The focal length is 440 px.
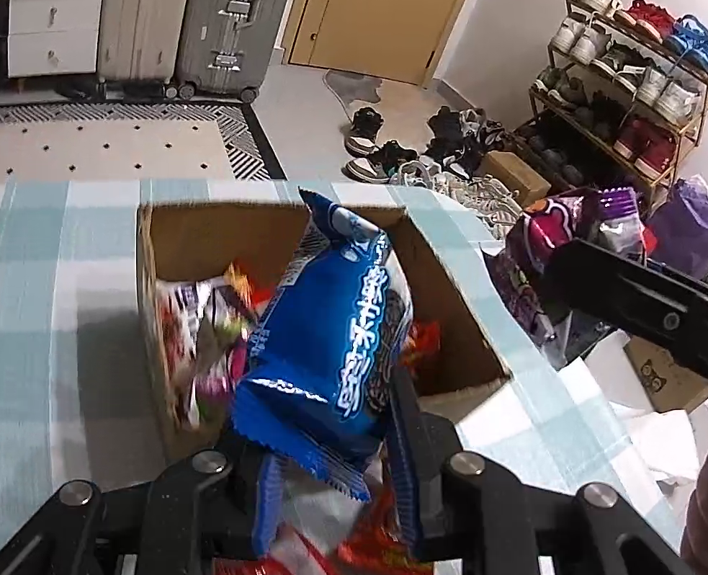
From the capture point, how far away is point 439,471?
81mm

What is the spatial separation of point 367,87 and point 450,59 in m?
0.662

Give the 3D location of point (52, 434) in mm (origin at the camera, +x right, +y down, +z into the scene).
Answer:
(-192, 97, 226)

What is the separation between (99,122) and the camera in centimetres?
119.4

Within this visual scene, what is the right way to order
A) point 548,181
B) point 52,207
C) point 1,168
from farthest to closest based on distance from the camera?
1. point 548,181
2. point 1,168
3. point 52,207

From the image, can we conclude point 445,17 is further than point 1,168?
Yes

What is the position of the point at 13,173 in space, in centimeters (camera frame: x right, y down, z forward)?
(-92.9, -30.2, 92.2)

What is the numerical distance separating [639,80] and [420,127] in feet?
3.416

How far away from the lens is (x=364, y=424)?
97 millimetres

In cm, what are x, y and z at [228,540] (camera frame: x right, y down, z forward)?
(-2.2, 4.5, 6.8)

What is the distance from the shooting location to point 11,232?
0.313 m

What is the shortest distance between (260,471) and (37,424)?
243 millimetres

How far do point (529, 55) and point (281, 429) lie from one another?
2328 millimetres

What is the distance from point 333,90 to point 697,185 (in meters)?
1.607

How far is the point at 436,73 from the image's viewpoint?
96.73 inches

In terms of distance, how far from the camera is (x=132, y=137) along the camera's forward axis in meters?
1.199

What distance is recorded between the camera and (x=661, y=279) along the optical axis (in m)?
0.102

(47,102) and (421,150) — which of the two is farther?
(421,150)

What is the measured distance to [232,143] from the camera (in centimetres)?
134.9

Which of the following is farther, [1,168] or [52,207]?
[1,168]

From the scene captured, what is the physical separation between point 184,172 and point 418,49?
173.5cm

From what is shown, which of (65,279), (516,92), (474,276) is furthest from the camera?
(516,92)

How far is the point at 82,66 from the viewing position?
1194mm
